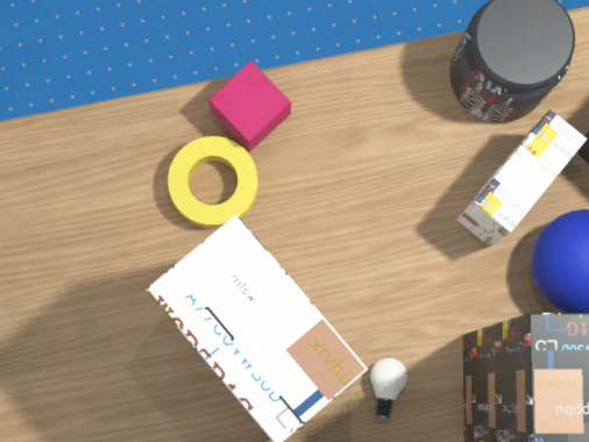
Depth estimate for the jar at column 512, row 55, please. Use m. 0.778 m.
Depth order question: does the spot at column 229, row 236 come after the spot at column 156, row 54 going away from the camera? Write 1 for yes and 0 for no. 0
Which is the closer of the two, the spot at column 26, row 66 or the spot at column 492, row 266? The spot at column 492, row 266.
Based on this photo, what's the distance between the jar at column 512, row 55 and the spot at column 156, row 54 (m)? 0.970 m.
